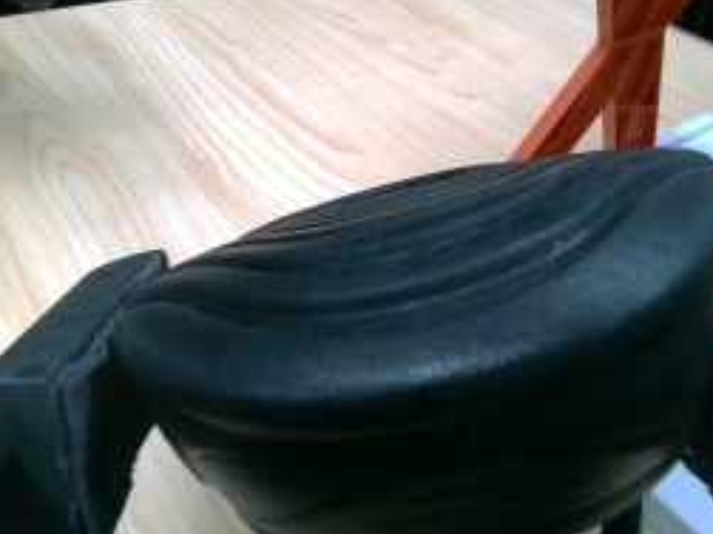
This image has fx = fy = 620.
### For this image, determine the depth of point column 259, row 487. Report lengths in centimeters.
Roughly 6.1cm from the viewpoint.

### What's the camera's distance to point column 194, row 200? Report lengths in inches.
Close to 10.5in.

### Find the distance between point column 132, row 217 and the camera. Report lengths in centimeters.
It's about 25.4cm away.

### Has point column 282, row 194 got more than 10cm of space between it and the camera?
yes

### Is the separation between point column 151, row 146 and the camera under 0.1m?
no

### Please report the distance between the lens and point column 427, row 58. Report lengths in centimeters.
About 39.8cm.

